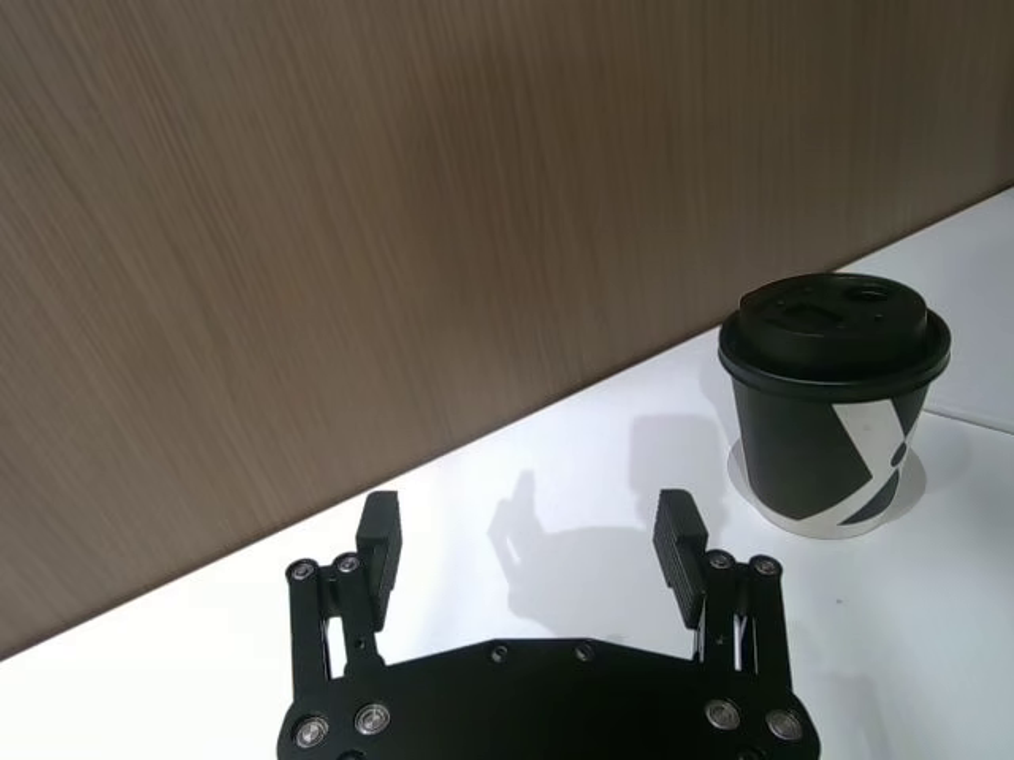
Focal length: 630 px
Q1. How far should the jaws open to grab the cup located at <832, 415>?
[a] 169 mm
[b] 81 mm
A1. b

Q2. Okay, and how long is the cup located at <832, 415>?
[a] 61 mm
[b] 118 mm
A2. b

